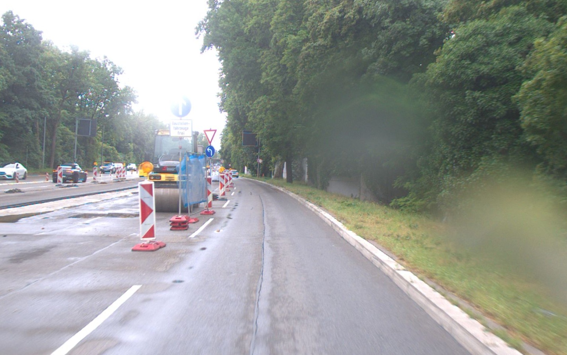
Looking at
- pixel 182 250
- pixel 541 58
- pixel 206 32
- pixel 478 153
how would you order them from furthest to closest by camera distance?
pixel 206 32, pixel 478 153, pixel 541 58, pixel 182 250

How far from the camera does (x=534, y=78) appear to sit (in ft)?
41.5

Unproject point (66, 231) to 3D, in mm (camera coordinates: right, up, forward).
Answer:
(-5209, -1226, 15621)

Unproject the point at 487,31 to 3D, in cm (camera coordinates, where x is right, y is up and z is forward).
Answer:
(487, 330, 1518)

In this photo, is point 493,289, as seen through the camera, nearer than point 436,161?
Yes

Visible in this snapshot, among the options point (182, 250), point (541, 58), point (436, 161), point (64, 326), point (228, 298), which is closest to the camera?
point (64, 326)

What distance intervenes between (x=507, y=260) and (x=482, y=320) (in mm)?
3905

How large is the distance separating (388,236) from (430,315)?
19.4ft

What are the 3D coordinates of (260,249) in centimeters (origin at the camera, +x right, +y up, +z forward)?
(-43, -131, 1228)

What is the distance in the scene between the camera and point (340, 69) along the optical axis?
105 feet

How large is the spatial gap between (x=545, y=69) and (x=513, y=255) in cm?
602

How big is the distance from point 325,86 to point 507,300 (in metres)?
26.9

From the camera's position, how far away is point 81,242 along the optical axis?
13.5 m

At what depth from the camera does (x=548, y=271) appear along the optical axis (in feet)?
26.8

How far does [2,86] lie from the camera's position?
200 ft

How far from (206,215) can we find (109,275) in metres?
11.9

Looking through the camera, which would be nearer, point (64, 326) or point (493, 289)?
point (64, 326)

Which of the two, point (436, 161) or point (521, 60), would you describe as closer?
point (521, 60)

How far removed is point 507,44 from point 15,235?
11.9 meters

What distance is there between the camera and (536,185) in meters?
14.7

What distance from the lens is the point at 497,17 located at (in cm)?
1686

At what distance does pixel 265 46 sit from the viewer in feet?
209

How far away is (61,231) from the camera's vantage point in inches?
608
